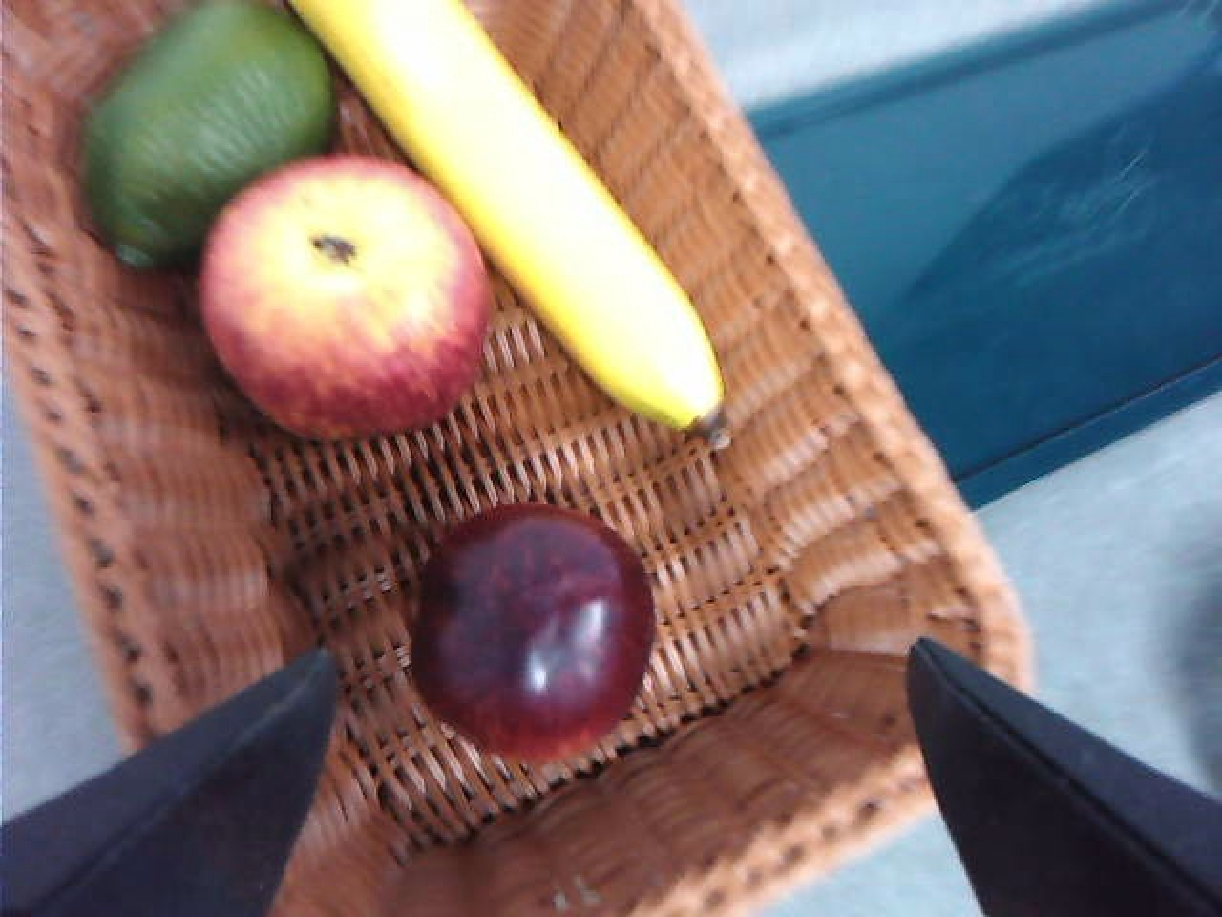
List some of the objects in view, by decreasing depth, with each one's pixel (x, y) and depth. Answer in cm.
- dark teal tray: [1026, 230]; 32.4 cm
- brown wicker basket: [797, 566]; 25.8 cm
- yellow banana: [430, 73]; 23.8 cm
- green avocado: [231, 92]; 22.7 cm
- red yellow apple: [342, 295]; 19.9 cm
- dark red plum: [533, 633]; 18.7 cm

